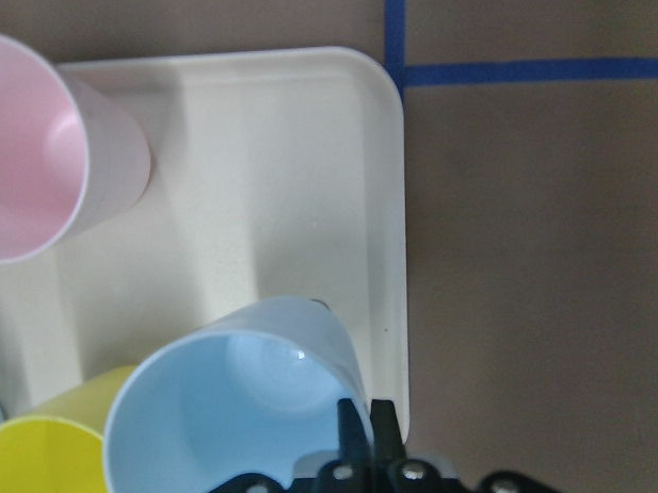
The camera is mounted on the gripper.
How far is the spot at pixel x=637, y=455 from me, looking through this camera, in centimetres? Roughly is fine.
I'd estimate 28 cm.
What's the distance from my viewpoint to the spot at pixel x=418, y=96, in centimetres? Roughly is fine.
It's about 26 cm away.
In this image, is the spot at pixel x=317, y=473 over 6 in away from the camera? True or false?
false
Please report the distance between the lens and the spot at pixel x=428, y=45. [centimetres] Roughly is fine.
Roughly 26 cm from the viewpoint.
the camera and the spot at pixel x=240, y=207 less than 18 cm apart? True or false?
false
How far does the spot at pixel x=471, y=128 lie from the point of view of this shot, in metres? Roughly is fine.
The depth is 0.26 m.
